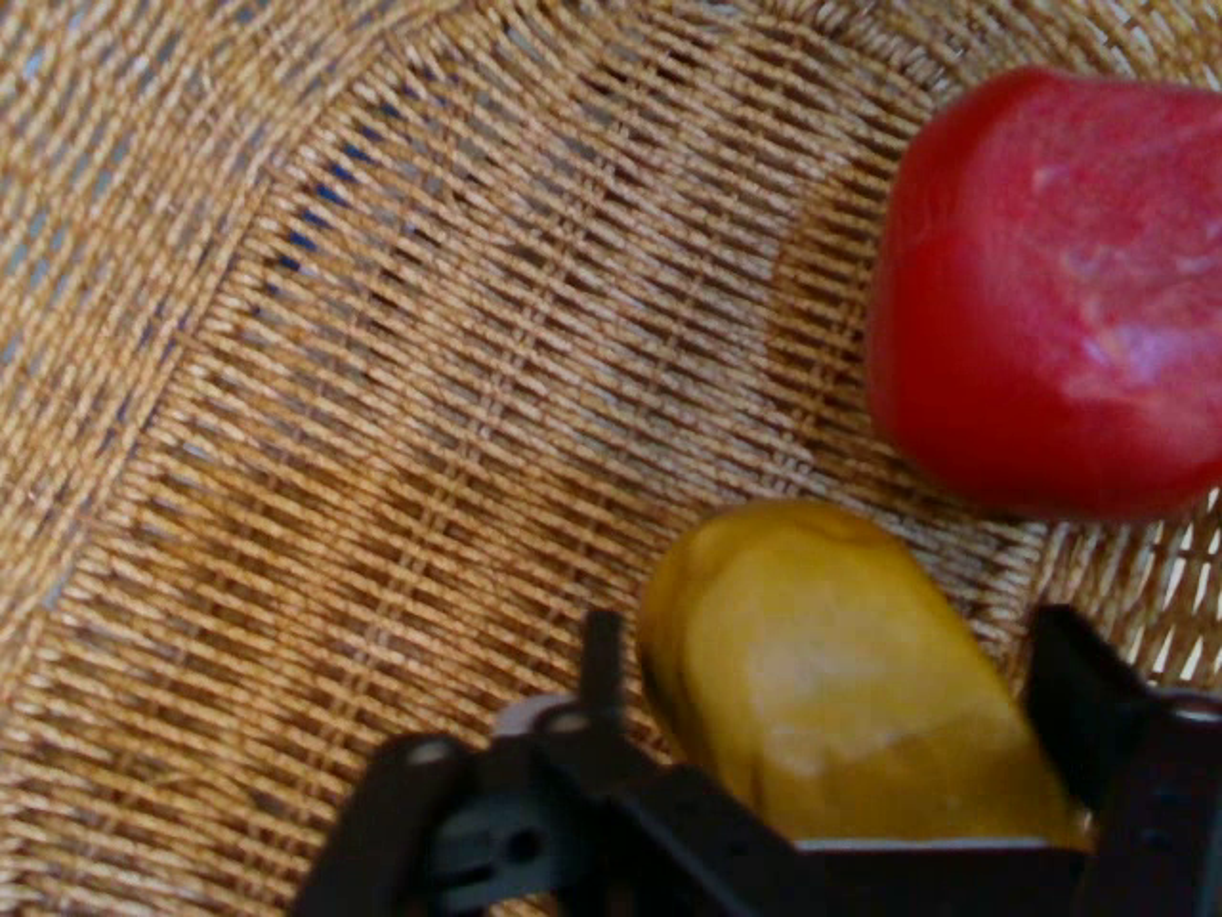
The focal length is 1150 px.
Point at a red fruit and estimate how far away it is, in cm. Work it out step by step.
Pixel: (1045, 348)
Edges: (1044, 71), (1044, 514)
Apparent span = 514 − 71 = 443 px
Physical span ≈ 7.2 cm
Depth = focal length × physical span / apparent span = 1150 × 7.2 / 443 = 18.7 cm
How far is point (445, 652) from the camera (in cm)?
22.8
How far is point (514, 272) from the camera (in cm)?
23.6
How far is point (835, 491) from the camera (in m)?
0.235
